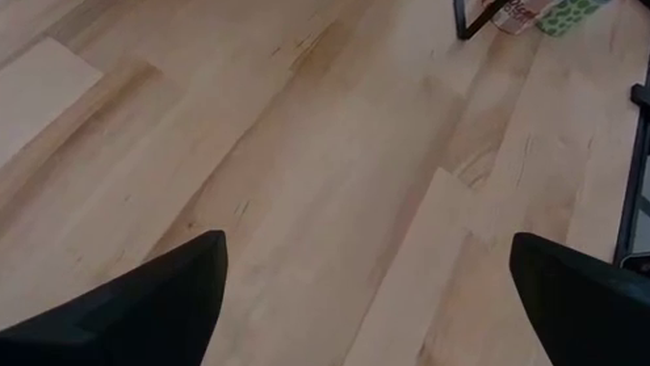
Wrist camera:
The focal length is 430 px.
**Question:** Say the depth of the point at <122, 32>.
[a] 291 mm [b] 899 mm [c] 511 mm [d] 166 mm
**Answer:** [a] 291 mm

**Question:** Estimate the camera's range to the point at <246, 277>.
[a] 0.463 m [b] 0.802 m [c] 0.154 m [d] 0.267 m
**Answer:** [d] 0.267 m

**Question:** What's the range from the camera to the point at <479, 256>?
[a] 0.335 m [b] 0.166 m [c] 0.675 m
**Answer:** [a] 0.335 m

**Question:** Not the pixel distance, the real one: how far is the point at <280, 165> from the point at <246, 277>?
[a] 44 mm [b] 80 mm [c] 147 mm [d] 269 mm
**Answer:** [b] 80 mm

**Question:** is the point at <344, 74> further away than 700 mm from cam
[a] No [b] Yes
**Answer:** [a] No

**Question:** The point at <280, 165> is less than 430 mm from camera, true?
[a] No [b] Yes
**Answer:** [b] Yes

